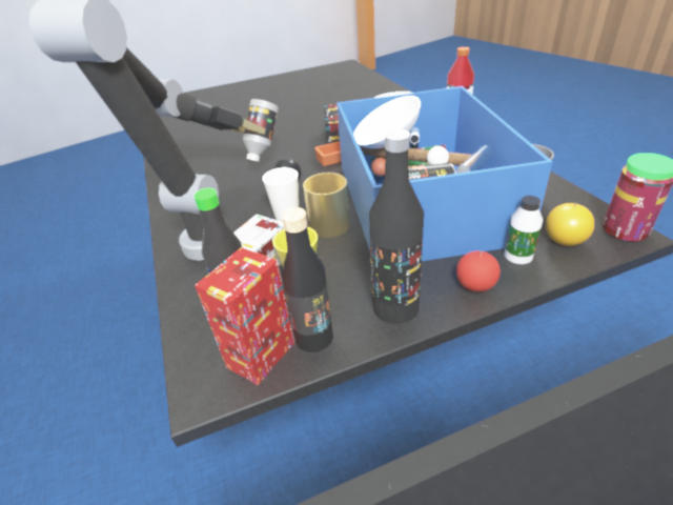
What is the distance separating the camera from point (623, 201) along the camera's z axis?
2.523ft

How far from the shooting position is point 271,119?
104.4 cm

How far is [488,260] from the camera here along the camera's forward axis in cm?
70.1

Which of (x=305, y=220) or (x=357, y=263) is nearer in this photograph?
(x=305, y=220)

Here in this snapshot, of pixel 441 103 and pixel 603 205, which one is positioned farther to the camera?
pixel 441 103

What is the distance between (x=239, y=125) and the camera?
0.97 m

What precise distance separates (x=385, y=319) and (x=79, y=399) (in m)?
1.21

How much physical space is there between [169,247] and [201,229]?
0.11 metres

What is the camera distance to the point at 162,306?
2.514 feet

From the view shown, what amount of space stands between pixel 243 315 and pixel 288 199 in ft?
1.30

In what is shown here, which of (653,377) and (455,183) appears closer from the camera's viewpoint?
(653,377)

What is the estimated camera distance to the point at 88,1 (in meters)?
0.52

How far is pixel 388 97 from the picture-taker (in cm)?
101.2

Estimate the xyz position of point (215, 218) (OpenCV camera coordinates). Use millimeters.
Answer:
(-170, -48, 609)

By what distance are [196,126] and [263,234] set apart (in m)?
0.81

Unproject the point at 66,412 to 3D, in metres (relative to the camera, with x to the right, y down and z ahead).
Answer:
(-0.849, 0.505, 1.371)

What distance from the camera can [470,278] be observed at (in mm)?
701
